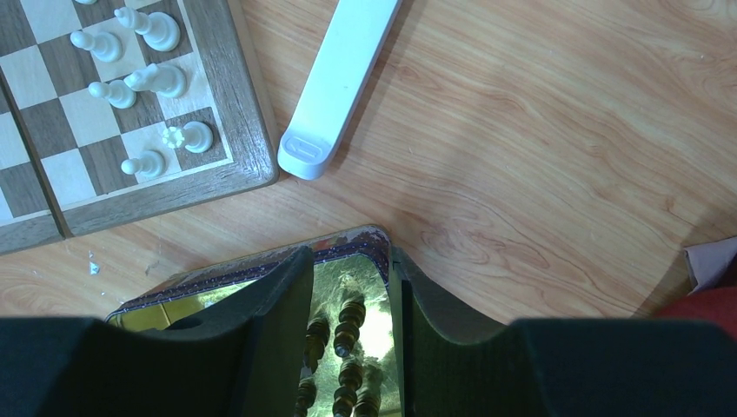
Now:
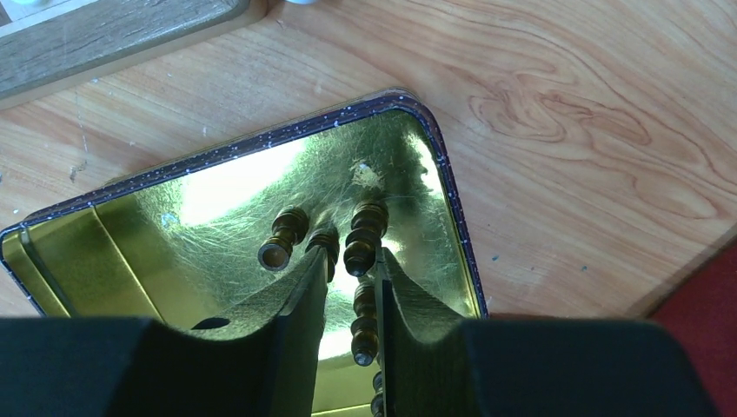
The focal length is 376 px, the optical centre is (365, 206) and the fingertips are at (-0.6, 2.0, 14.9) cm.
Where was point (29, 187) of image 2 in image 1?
[117, 277]
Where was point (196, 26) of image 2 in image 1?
[245, 190]
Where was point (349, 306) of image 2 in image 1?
[335, 378]
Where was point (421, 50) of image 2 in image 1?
[388, 202]
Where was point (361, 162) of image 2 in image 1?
[347, 273]
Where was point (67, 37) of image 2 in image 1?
[168, 193]
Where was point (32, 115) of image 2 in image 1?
[129, 230]
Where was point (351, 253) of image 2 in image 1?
[338, 340]
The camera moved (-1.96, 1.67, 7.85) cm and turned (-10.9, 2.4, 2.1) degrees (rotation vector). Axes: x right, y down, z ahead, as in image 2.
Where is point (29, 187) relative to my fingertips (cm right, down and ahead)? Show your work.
In image 1: (117, 277)
Lens distortion: small
Corrected for the turn = (117, 277) rotated by (10.9, -2.4, -2.1) degrees = (101, 215)
Parallax in x = 101 - 29 = 72 px
Pixels from centre = 101 - 365 = -264 px
Depth = (focal length * move right - pixels from centre * move ahead) / parallax = (376 * (-1.96) - (-264) * 7.85) / 72 = (-736.96 - (-2072.4)) / 72 = 1335.44 / 72 = 18.5 cm
Right of the camera ~ -16.7 cm
Down from the camera ~ -1.0 cm
From the fingertips = (right, down, depth) - fingertips = (-16.7, -1.0, 18.5) - (-0.6, 2.0, 14.9) = (-16.1, -3.0, 3.6) cm
Between the fingers? no
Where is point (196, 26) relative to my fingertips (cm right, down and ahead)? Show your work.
In image 1: (245, 190)
Lens distortion: small
Corrected for the turn = (245, 190) rotated by (10.9, -2.4, -2.1) degrees = (222, 121)
Parallax in y = 121 - 26 = 95 px
Pixels from centre = 121 - 206 = -85 px
Depth = (focal length * move down - pixels from centre * move ahead) / parallax = (376 * 1.67 - (-85) * 7.85) / 95 = (627.92 - (-667.25)) / 95 = 1295.17 / 95 = 13.6 cm
Right of the camera = (x - centre x) * depth / focal length = (196 - 365) * 13.6 / 376 = -6.1 cm
Down from the camera = (y - centre y) * depth / focal length = (26 - 206) * 13.6 / 376 = -6.5 cm
From the fingertips = (right, down, depth) - fingertips = (-6.1, -6.5, 13.6) - (-0.6, 2.0, 14.9) = (-5.5, -8.5, -1.3) cm
Between the fingers? no
